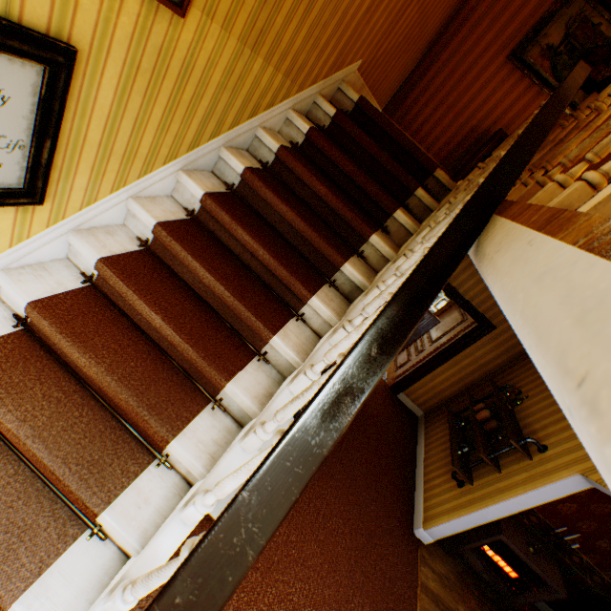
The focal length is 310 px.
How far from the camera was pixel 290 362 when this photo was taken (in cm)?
202

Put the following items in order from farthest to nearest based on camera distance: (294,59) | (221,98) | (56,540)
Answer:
(294,59)
(221,98)
(56,540)

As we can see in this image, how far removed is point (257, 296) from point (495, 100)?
4.82 metres

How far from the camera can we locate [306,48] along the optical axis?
7.61ft

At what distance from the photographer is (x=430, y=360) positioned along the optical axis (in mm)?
6117

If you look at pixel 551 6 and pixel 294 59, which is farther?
pixel 551 6

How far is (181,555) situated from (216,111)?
7.79ft

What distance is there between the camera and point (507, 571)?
4535 mm

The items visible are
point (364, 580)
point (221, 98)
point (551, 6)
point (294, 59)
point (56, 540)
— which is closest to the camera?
point (56, 540)

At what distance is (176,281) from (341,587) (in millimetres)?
3644

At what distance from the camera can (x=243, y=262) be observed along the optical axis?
2.31m

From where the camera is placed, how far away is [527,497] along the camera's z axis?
3598 millimetres

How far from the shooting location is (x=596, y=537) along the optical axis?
4219 mm

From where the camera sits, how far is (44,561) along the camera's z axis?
139cm

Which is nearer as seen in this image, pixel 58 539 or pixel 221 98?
pixel 58 539

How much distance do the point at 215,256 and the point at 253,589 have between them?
302 centimetres

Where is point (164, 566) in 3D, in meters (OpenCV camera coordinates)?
(-0.48, 0.89, 1.04)

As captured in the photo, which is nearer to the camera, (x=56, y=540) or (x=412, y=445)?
(x=56, y=540)

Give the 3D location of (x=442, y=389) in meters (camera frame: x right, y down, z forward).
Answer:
(2.79, 1.70, 6.22)

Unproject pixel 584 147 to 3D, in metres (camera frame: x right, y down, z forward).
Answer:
(1.64, -0.93, 1.79)

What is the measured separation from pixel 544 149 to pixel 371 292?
6.79 ft

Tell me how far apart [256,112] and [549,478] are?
482cm

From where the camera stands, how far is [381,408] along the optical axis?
599 centimetres
